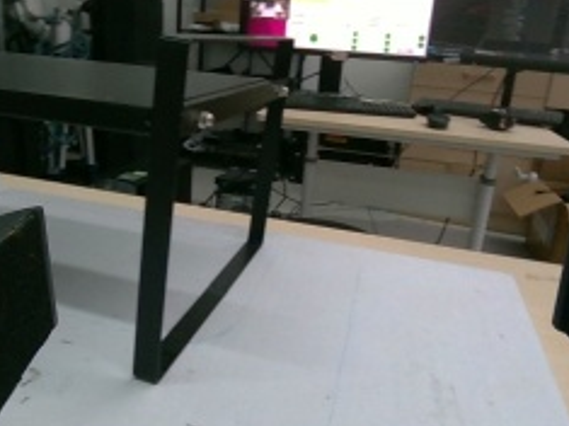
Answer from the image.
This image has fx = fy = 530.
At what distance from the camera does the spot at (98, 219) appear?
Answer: about 49.2 centimetres
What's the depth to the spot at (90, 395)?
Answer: about 26.7 centimetres
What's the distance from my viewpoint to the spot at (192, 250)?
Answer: about 44.6 centimetres
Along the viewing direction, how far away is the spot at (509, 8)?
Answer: about 153.3 centimetres
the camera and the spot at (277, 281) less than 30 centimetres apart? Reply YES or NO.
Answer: NO
